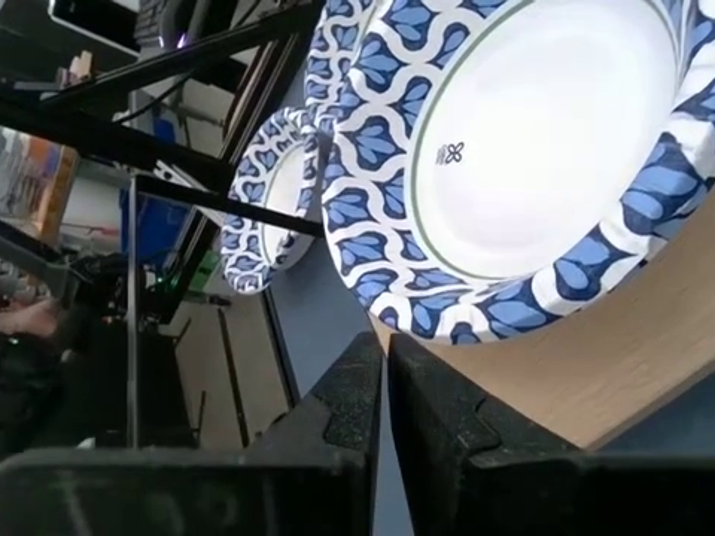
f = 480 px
What is the depth value of the surface at (6, 81)? Round it.
Answer:
48 centimetres.
Which is the closer of the two, the surface at (221, 384) or the surface at (160, 307)?
Answer:
The surface at (160, 307).
Estimate the distance between the camera and the surface at (656, 310). Round it.
Answer:
16 centimetres.
